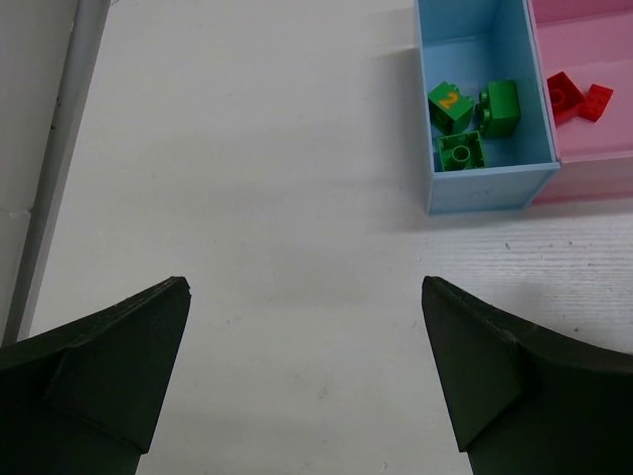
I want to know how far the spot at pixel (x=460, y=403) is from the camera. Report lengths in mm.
Roughly 111 millimeters from the viewpoint.
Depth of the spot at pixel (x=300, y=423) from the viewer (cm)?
Close to 29.2 centimeters.
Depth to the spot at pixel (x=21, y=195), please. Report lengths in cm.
Depth: 46.6 centimeters.
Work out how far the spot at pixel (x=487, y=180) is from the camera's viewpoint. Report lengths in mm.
249 millimeters, roughly.
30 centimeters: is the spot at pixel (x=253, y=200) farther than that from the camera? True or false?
true
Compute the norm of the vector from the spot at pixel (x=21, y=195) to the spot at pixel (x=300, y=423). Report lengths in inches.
The distance is about 16.7 inches.
